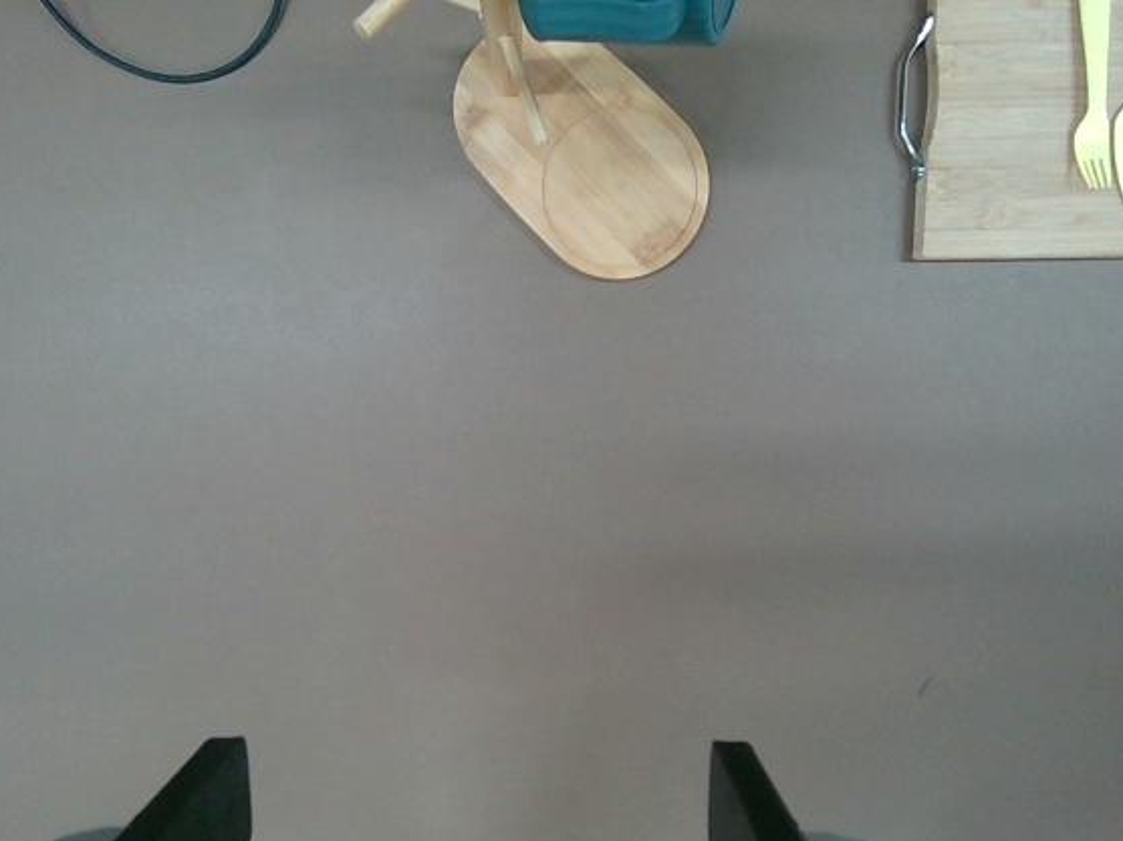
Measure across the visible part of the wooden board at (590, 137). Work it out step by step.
True size ~ 13.4 cm
Endpoints: (517, 211), (643, 84)
Apparent size = sqrt((643 - 517)**2 + (211 - 84)**2) = 179 px
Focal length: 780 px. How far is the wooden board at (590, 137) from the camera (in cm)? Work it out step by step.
Depth = focal length * true size / apparent size = 780 * 13.4 / 179 = 58.4 cm
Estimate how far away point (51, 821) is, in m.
0.70
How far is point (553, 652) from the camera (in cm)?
67.0
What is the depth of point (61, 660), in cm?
67.2
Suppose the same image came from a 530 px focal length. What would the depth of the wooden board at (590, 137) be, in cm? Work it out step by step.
Depth = focal length * true size / apparent size = 530 * 13.4 / 179 = 39.7 cm
